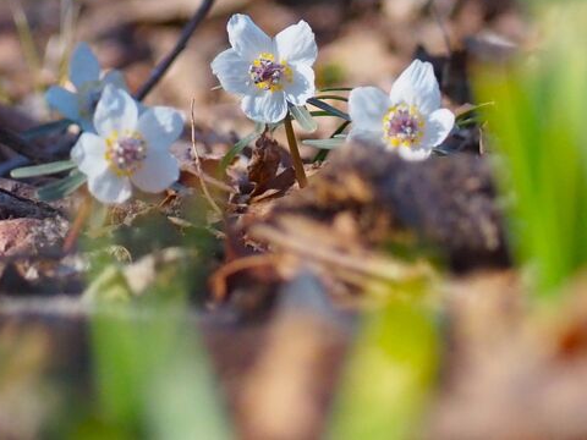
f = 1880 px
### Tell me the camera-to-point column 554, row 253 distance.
About 10.2 inches

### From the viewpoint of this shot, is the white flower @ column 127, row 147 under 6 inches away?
No

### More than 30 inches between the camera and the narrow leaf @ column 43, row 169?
No

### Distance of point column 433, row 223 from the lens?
About 11.6 inches

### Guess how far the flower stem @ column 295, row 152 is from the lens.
About 13.7 inches

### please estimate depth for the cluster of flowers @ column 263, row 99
About 13.4 inches

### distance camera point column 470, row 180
About 11.8 inches

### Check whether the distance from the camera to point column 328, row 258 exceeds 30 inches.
No

